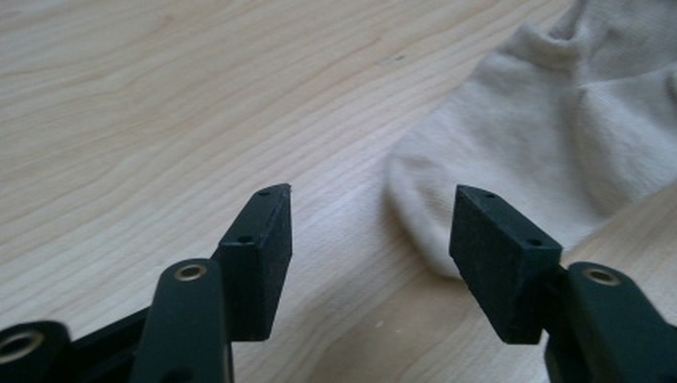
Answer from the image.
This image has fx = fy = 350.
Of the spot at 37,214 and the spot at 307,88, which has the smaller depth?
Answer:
That's the spot at 37,214.
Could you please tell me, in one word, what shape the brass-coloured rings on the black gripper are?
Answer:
Round
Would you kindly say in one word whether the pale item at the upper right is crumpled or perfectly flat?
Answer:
Crumpled
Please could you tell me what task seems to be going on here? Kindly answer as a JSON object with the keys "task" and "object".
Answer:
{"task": "manipulating an item on a wooden surface, possibly to pick it up or fold it", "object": "light grey-beige fabric item"}
